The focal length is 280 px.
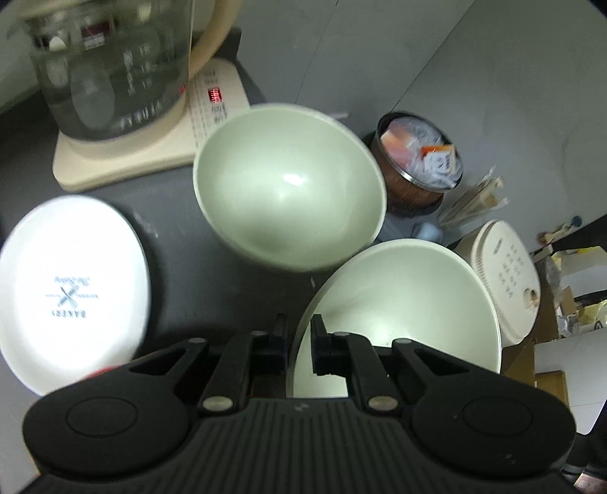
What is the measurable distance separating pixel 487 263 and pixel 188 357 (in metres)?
0.40

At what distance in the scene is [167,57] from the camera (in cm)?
15.7

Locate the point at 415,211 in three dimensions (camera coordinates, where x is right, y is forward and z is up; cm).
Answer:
(25.4, 58.7, 9.4)

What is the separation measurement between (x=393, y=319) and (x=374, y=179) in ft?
0.37

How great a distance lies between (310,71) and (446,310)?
49.0 centimetres

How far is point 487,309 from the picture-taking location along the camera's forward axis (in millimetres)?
156

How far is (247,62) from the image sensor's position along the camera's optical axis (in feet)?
1.23

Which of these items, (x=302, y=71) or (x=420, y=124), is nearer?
(x=302, y=71)

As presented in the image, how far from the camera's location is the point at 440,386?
0.202 feet

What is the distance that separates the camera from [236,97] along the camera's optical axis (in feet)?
0.88

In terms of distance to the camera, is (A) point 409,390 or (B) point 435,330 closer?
(A) point 409,390

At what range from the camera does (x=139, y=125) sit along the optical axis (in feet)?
0.62

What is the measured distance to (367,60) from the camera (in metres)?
0.49

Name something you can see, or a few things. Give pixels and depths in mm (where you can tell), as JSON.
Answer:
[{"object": "white rice cooker", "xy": [505, 281], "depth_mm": 343}, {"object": "glass kettle", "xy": [109, 68]}, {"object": "white plate", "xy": [71, 288], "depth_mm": 179}, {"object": "brown pot", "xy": [420, 163], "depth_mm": 527}]

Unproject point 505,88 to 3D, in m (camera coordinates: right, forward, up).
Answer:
(0.468, 0.435, 0.376)

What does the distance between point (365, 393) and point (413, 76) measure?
80.8 centimetres

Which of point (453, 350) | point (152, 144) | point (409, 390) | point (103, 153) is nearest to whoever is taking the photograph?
point (409, 390)

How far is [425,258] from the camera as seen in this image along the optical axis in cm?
17.3
